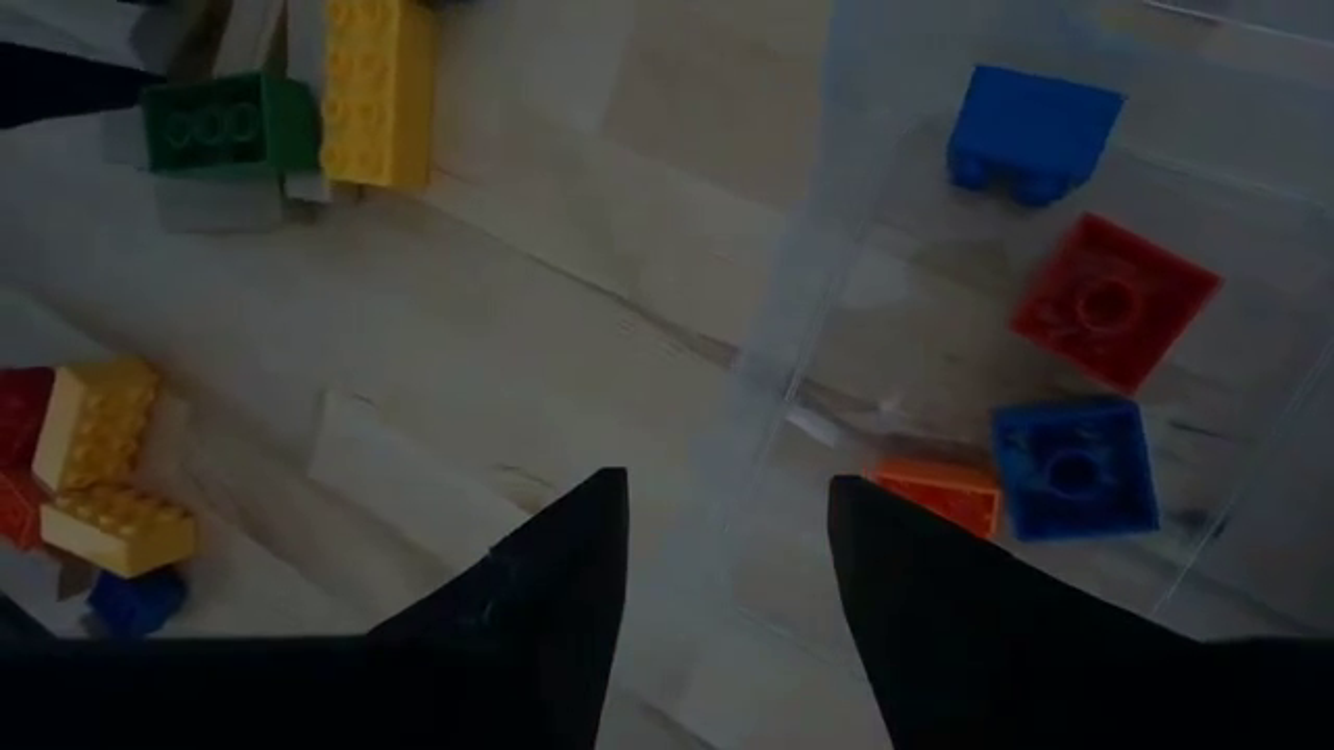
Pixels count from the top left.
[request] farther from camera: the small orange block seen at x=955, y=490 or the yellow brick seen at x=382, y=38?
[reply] the yellow brick
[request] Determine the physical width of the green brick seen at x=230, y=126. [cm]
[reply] 3.4 centimeters
